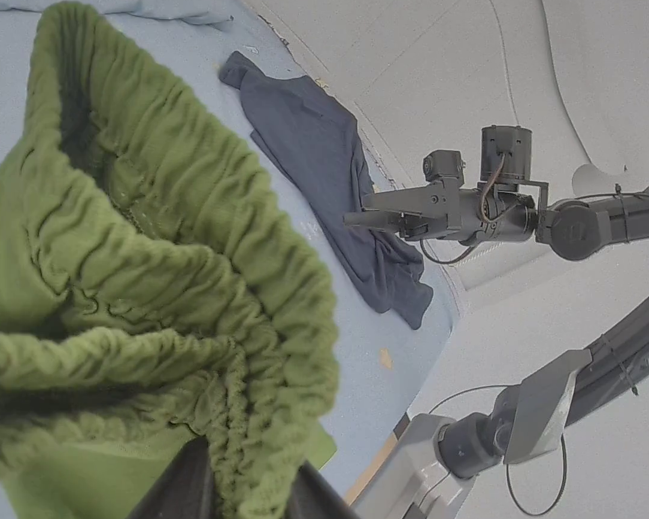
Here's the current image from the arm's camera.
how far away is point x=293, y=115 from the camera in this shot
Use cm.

64.9 centimetres

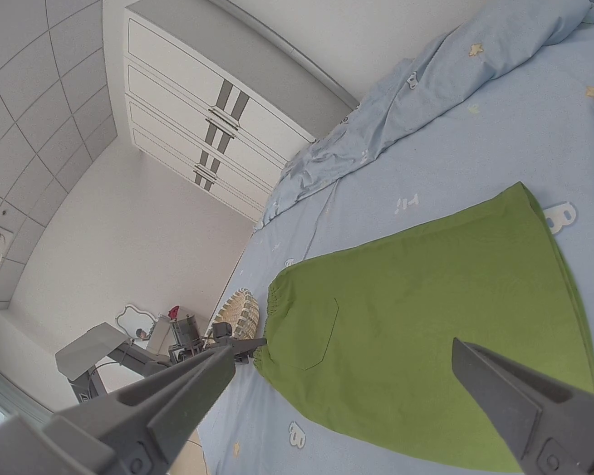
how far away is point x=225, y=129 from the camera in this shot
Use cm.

156.0 centimetres

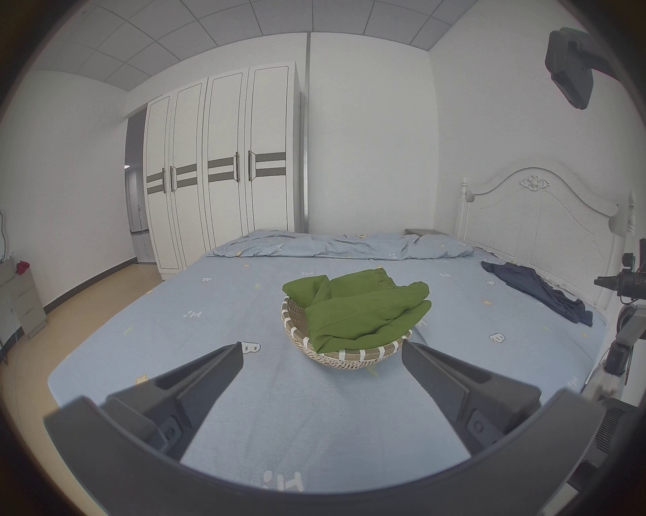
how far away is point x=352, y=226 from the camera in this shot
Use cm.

190.4 centimetres

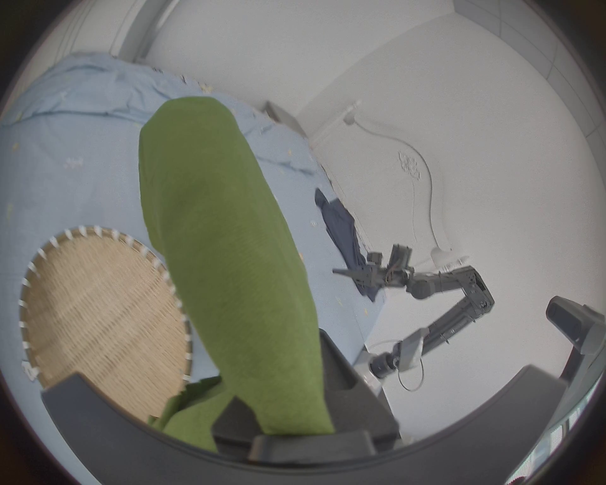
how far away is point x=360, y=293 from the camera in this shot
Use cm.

76.0 centimetres

